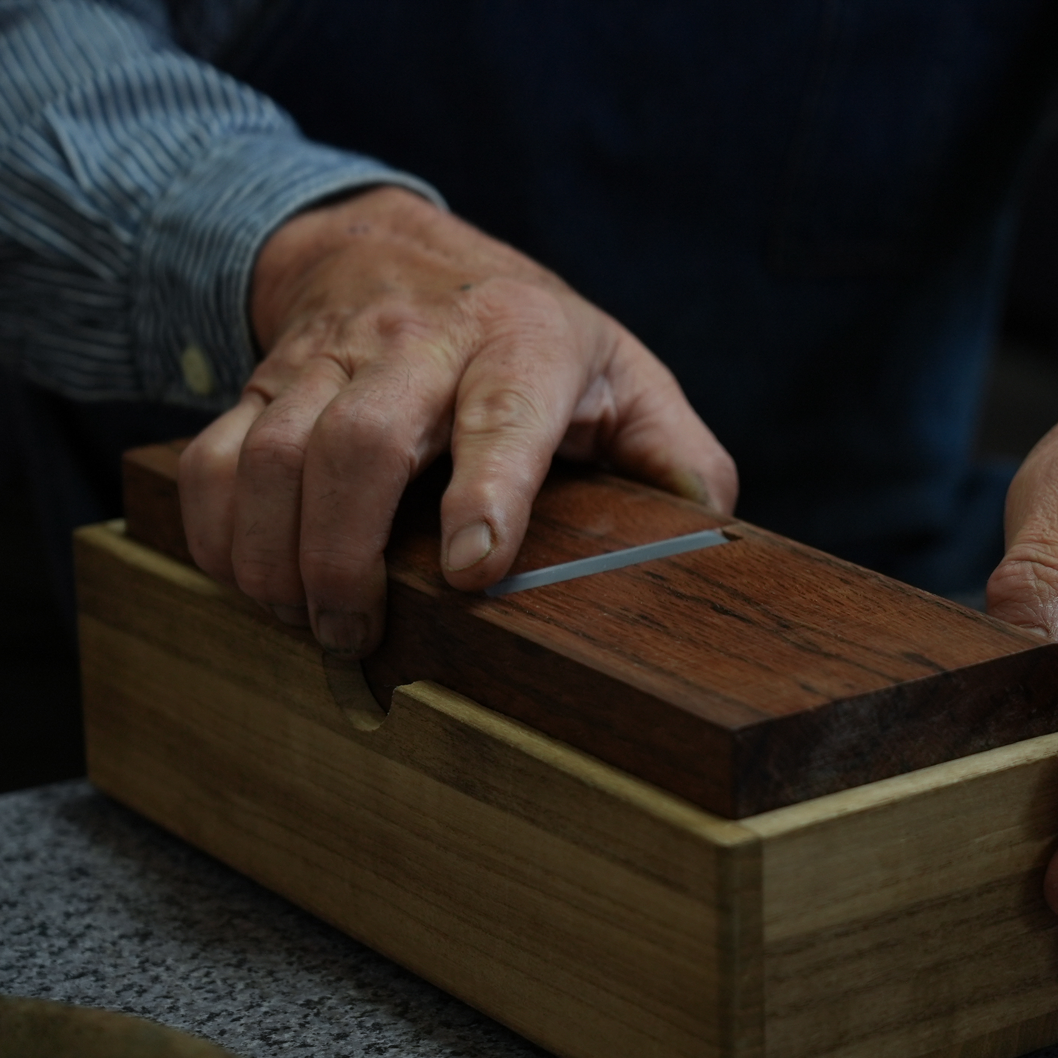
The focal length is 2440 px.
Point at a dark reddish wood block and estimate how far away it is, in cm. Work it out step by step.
Pixel: (696, 650)
Opposite edges: (131, 528), (1055, 721)
Size in the image = sqrt((1055 - 131)^2 + (721 - 528)^2) = 944 px
Real size: about 23.5 cm
Distance from the camera = focal length * real size / size in the image = 2440 * 23.5 / 944 = 60.7 cm
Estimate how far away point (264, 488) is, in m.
0.68
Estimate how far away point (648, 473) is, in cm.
76.5
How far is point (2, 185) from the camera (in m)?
0.89
